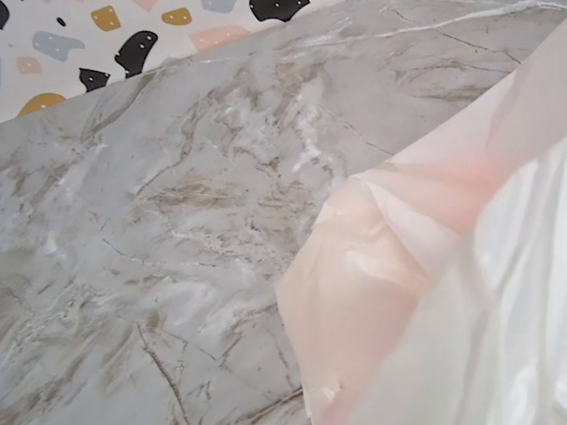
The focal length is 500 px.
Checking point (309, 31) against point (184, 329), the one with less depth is point (184, 329).
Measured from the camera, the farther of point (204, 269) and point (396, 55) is point (396, 55).
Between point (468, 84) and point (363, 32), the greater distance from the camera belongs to point (363, 32).
